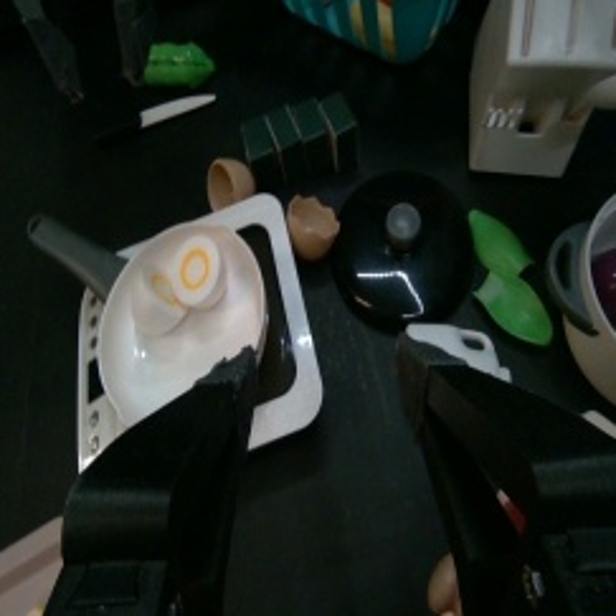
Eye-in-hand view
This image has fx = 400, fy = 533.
Query: i need the depth for point (107, 358)
Result: About 25.5 cm.
Query: Need depth of the black lid at (396, 257) from the camera.
Result: Close to 30.0 cm.
Query: Please report the distance between the lens and point (566, 419).
Result: Around 8.4 cm.
